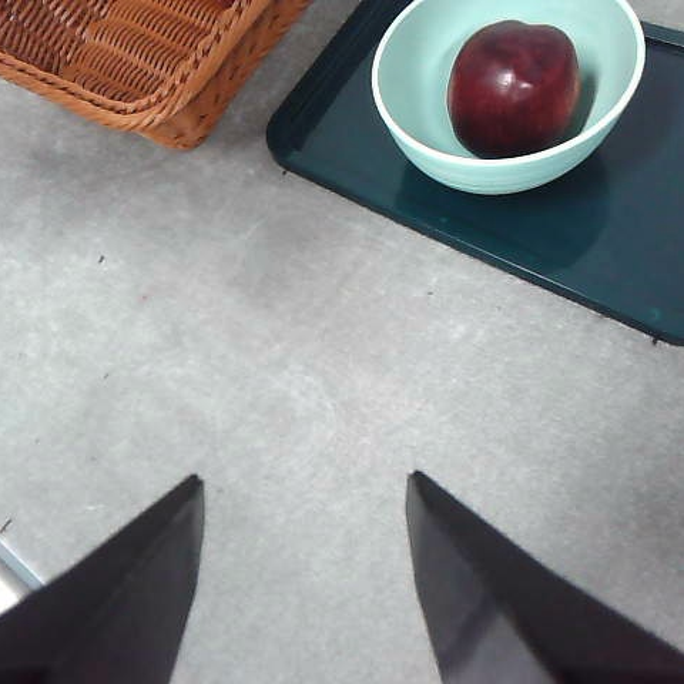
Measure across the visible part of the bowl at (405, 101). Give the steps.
True span: about 11.0 cm
Opposite edges: (374, 97), (631, 97)
Span in pixels = 631 - 374 = 257 px
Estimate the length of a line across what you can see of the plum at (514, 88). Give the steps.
True span: about 5.8 cm
Opposite edges: (449, 93), (578, 84)
Span in pixels = sqrt((578 - 449)^2 + (93 - 84)^2) = 129 px
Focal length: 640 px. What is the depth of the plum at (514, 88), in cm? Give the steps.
Depth = focal length * true span / span in pixels = 640 * 5.8 / 129 = 28.8 cm
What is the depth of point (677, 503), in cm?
26.3
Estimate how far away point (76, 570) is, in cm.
8.7
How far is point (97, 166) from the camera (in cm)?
41.9
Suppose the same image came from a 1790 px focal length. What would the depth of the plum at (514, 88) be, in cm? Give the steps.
Depth = focal length * true span / span in pixels = 1790 * 5.8 / 129 = 80.5 cm
